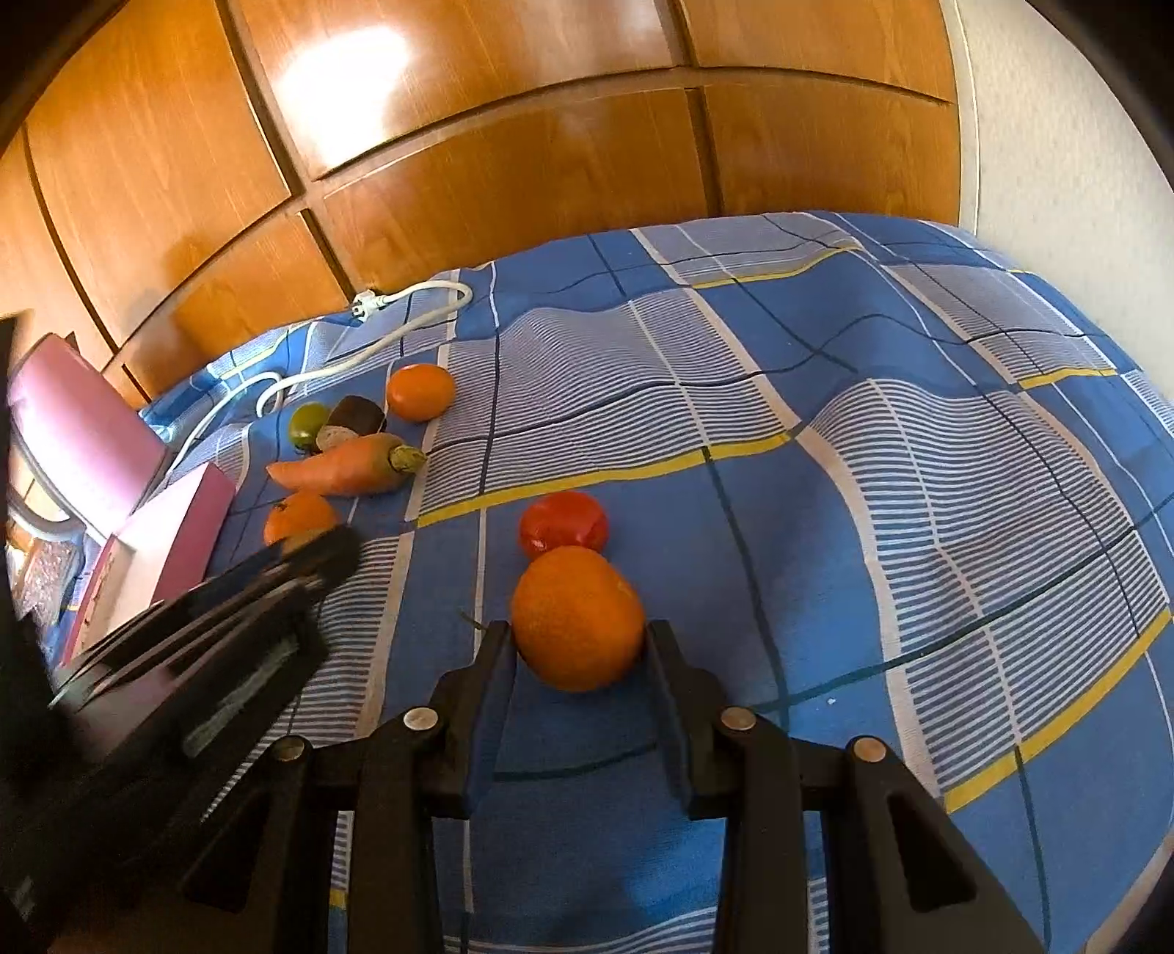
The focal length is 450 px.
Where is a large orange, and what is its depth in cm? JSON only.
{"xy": [577, 617], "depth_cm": 10.9}
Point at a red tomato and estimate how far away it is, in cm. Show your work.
Pixel: (569, 518)
Edge pixels: (519, 529), (606, 517)
Apparent span = √((606 − 519)² + (529 − 517)²) = 88 px
Physical span ≈ 3.0 cm
Depth = focal length × physical span ÷ apparent span = 450 × 3.0 ÷ 88 = 15.3 cm
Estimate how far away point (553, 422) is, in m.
0.215
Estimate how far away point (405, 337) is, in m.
0.314
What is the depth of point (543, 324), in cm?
27.3
